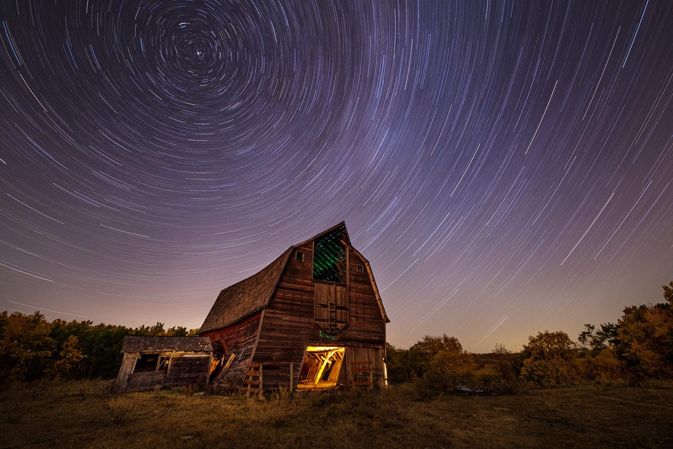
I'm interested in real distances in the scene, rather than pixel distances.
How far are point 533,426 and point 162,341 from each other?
69.1ft

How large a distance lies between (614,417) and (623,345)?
93.8 feet

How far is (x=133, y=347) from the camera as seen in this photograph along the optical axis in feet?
63.5

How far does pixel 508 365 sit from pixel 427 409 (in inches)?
1021

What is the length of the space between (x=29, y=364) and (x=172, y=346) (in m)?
19.3

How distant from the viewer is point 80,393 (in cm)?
1634

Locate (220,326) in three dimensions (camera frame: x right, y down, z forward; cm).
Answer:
(-899, 787, 2352)

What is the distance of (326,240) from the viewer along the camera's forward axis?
840 inches

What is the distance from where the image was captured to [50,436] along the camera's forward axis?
8.19 metres

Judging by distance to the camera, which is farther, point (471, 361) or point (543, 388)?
point (471, 361)

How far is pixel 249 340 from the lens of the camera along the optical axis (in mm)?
17969

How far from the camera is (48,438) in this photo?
26.0 feet

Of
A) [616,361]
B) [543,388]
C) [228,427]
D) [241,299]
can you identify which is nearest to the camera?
[228,427]

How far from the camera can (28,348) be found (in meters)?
27.8

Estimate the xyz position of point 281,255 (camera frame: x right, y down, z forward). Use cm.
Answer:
(-379, 218, 2114)

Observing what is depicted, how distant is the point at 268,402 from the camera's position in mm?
13227

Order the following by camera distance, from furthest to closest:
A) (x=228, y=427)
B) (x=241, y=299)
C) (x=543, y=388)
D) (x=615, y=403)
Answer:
(x=241, y=299) → (x=543, y=388) → (x=615, y=403) → (x=228, y=427)

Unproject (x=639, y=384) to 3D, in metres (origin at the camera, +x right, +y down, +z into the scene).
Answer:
(16.45, 8.66, 16.50)

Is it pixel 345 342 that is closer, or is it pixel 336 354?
pixel 345 342

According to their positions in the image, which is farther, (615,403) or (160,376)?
(160,376)

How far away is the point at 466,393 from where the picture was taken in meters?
17.1

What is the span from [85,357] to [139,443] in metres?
32.4

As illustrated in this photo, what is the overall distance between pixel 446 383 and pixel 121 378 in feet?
64.6
